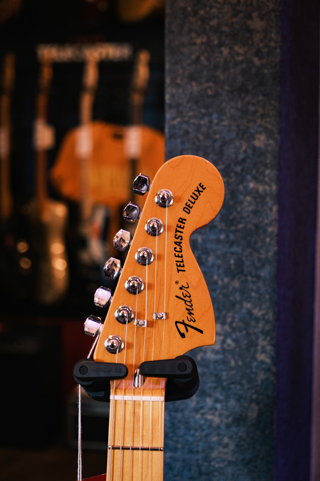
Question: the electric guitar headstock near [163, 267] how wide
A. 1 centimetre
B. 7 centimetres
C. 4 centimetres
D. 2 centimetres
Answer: B. 7 centimetres

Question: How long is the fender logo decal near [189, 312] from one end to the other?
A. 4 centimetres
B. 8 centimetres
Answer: A. 4 centimetres

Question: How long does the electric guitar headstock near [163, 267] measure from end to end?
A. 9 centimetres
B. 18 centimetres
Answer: B. 18 centimetres

